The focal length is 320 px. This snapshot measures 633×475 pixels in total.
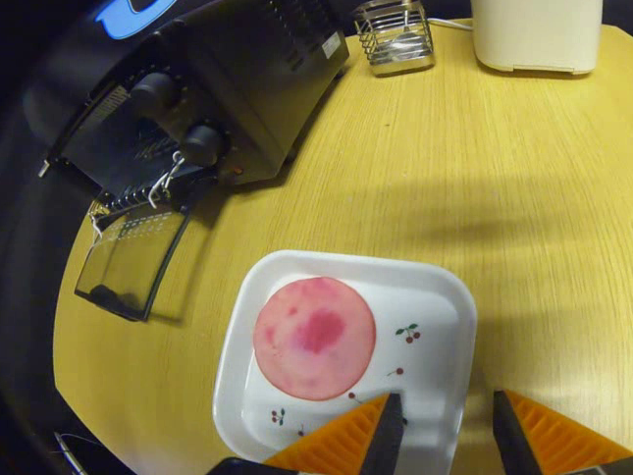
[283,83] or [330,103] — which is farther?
[330,103]

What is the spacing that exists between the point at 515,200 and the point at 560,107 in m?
0.136

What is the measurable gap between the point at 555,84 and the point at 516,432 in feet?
1.108

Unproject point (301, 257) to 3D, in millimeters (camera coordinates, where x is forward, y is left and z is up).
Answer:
(218, 10, -15)

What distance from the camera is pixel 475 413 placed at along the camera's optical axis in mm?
127

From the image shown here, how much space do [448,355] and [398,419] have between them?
0.049 m

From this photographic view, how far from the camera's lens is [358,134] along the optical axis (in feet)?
0.938

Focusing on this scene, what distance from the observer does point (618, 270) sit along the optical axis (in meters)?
0.121

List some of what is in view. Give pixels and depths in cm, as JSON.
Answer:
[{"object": "wood-grain counter", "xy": [596, 244], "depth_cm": 13.6}, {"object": "glossy white square plate", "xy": [440, 315], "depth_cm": 16.3}, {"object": "black metal toaster oven", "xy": [241, 89], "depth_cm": 21.7}]

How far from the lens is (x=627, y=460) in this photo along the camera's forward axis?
3.4 cm

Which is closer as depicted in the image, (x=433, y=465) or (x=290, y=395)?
(x=433, y=465)

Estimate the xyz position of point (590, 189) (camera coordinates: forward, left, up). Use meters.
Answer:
(0.154, -0.175, 0.043)

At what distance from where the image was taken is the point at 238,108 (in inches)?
8.64

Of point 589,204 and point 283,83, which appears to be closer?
point 589,204

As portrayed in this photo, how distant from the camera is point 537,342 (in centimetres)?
12.9

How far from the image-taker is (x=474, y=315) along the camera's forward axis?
0.474 ft

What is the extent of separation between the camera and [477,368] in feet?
0.457

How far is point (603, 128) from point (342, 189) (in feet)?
0.748
